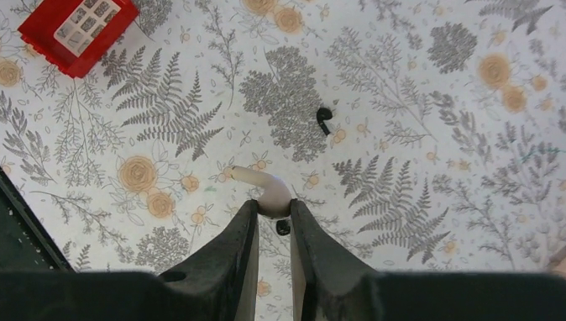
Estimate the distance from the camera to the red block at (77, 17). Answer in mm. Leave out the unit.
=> 387
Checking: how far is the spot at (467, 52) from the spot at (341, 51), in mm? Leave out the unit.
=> 152
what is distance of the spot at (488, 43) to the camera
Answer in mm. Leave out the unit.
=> 433
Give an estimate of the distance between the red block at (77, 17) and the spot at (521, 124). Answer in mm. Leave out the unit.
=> 521
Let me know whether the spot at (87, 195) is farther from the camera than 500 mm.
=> no
